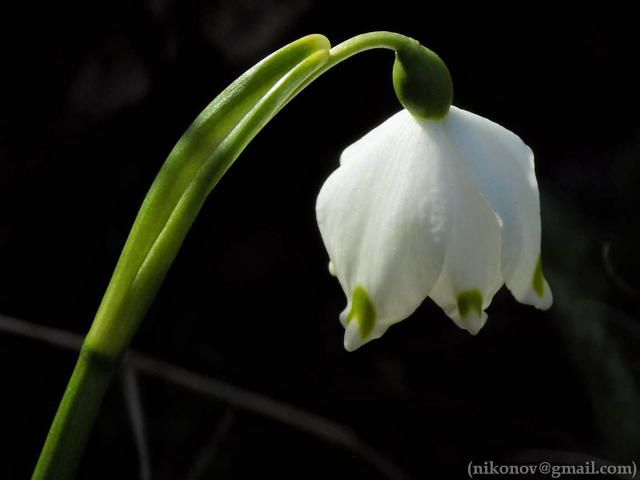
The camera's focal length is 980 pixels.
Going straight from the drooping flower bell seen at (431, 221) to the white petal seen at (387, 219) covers 0.4 centimetres.
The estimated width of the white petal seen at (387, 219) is 1.2 centimetres.
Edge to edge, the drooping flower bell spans 2.1 centimetres.
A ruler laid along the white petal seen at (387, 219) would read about 2.1 centimetres.
